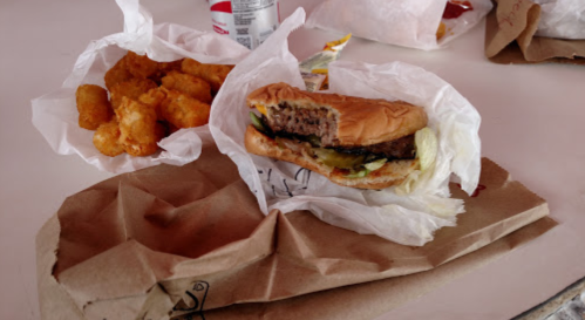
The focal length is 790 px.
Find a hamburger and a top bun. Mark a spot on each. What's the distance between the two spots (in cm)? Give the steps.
Hamburger: at (337, 135), depth ≈ 50.4 cm
Top bun: at (349, 113), depth ≈ 50.6 cm
Gap in the image plane ≈ 1.7 cm
Depth gap = 50.6 - 50.4 = 0.2 cm
Straight-line distance = √(gap in the image plane² + depth gap²) = √(1.7² + 0.2²) = 1.7 cm
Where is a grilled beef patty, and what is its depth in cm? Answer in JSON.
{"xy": [328, 131], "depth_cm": 51.6}
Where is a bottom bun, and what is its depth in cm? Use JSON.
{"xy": [332, 174], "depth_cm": 51.2}
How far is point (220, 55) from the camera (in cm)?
57.7
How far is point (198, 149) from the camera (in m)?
0.54
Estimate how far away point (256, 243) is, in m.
0.46
